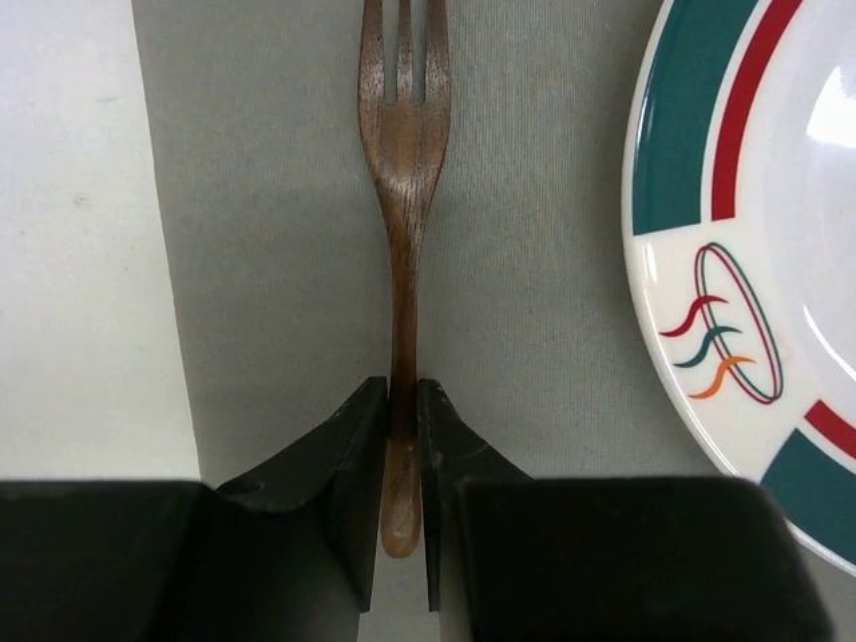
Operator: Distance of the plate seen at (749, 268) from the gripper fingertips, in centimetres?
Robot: Roughly 9.2cm.
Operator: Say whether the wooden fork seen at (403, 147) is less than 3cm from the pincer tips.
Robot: no
